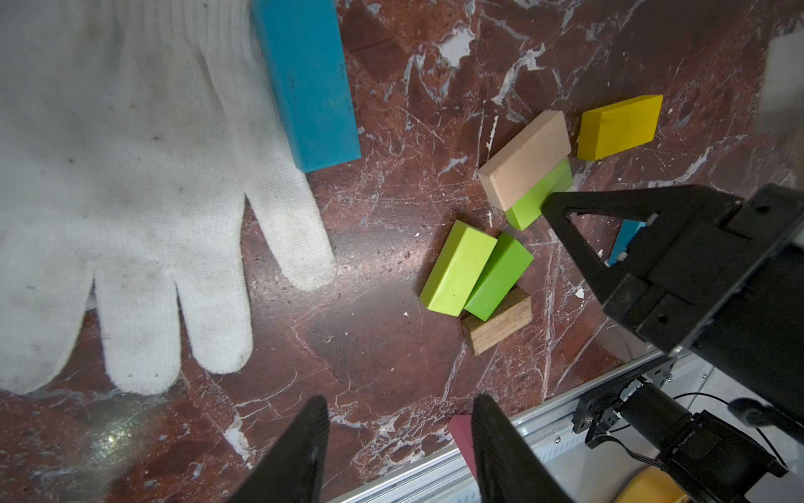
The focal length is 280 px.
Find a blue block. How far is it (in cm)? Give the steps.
Location: (297, 27)
Edges: (273, 87), (346, 74)
Apparent size = sqrt((346 - 273)**2 + (87 - 74)**2) = 74 px
Real size ~ 3.1 cm
Depth = focal length * real size / apparent size = 280 * 3.1 / 74 = 11.7 cm
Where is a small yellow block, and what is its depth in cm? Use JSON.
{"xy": [618, 126], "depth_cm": 19.5}
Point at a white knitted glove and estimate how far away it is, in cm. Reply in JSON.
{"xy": [140, 126], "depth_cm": 11.0}
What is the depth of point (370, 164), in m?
0.156
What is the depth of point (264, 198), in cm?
13.5
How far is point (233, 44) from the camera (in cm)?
11.0
